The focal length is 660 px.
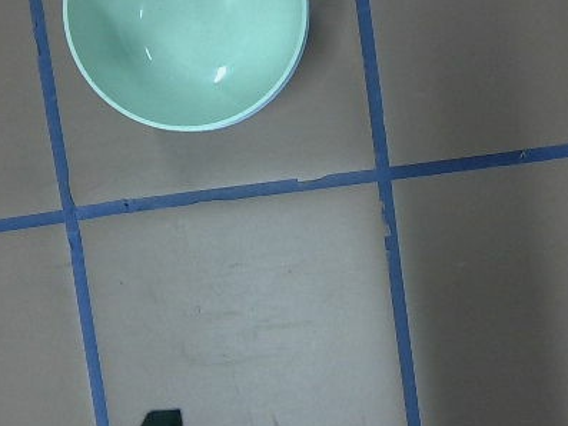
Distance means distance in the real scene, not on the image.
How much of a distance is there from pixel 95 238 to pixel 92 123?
0.087 metres

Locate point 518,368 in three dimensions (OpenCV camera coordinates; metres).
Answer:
(0.176, 0.116, 0.492)

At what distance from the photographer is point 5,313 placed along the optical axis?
536 mm

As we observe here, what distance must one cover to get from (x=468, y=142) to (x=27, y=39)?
338mm

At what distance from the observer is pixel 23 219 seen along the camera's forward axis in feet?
1.723

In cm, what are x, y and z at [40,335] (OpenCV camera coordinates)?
(-18.8, 9.5, 53.5)

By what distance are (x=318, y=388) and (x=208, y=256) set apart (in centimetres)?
13.1

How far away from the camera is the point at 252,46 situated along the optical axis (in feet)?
1.538

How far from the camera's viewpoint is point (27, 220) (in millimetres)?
525

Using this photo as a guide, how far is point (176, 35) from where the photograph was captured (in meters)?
0.478

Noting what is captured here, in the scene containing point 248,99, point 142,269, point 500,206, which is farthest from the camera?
point 142,269

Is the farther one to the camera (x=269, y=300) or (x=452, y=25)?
(x=269, y=300)

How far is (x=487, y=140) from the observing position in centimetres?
47.4

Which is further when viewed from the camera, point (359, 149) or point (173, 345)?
point (173, 345)

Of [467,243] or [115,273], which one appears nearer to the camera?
[467,243]

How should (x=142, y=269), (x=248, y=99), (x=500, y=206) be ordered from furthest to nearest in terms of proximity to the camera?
(x=142, y=269), (x=500, y=206), (x=248, y=99)

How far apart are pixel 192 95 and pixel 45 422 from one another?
286mm

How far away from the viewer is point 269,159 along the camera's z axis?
496 millimetres

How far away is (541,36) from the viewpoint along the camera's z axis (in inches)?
18.10

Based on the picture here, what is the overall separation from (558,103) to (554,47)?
0.040 m

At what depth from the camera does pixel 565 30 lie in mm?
457

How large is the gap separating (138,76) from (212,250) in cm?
14.0

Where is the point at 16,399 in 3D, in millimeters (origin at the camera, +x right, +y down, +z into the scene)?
(-210, 146, 544)
